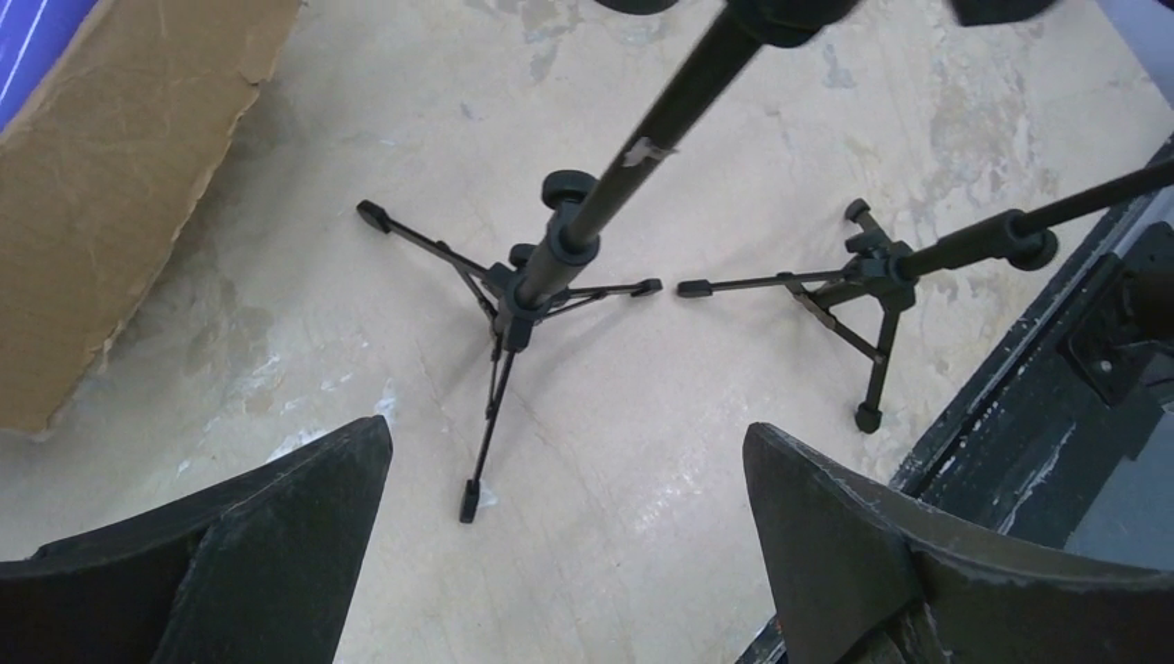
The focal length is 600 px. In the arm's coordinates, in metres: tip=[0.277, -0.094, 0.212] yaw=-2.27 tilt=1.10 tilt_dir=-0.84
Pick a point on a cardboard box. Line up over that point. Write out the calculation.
Cardboard box: at (115, 137)
Where the gripper would land: (488, 456)
Gap right in the picture ≈ -0.147 m
Gap up in the picture ≈ 0.105 m
Picture right, in the arm's axes = (cos(yaw), sin(yaw)) = (cos(-2.27), sin(-2.27)) = (-0.644, -0.765)
Picture up, in the arm's axes = (-sin(yaw), cos(yaw)) = (0.765, -0.644)
Move = gap right × picture right + gap up × picture up = -0.147 × (-0.644, -0.765) + 0.105 × (0.765, -0.644) = (0.175, 0.045) m
Goal = tip + move = (0.277, -0.094) + (0.175, 0.045) = (0.452, -0.049) m
Length of the move = √(0.175² + 0.045²) = 0.181 m
Lined up before the move (within 0.02 m)? 0.181 ≥ 0.02, so no
